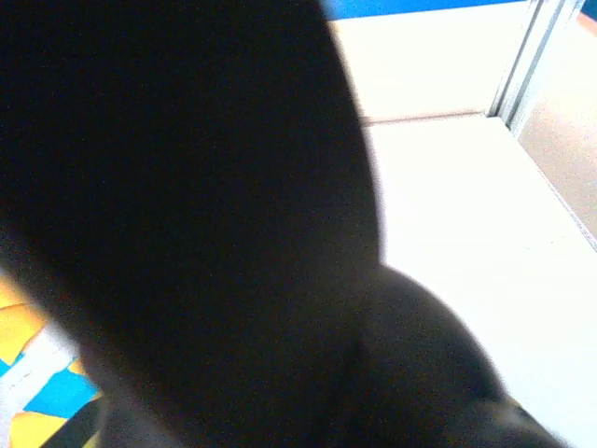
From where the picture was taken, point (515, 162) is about 43.2 cm away.
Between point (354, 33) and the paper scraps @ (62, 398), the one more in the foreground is the paper scraps @ (62, 398).
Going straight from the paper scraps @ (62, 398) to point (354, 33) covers 46.5 cm.
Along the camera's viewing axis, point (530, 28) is 43.6 cm out.
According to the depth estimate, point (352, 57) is 45.4 cm from the camera.
